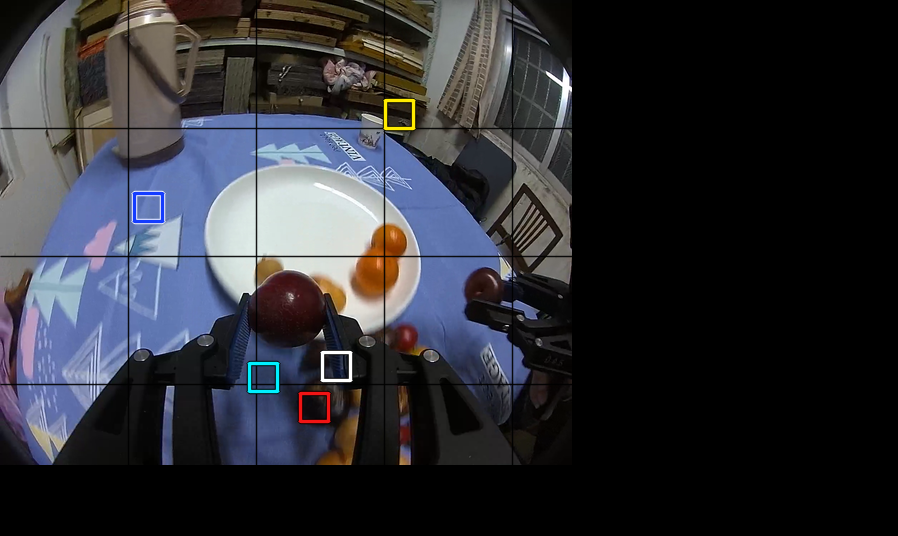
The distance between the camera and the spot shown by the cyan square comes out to 16.4 centimeters.
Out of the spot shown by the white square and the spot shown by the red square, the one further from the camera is the spot shown by the red square.
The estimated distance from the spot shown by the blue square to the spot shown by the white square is 32.8 centimeters.
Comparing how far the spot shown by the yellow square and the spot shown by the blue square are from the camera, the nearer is the spot shown by the blue square.
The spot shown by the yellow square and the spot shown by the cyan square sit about 180.6 centimeters from each other.
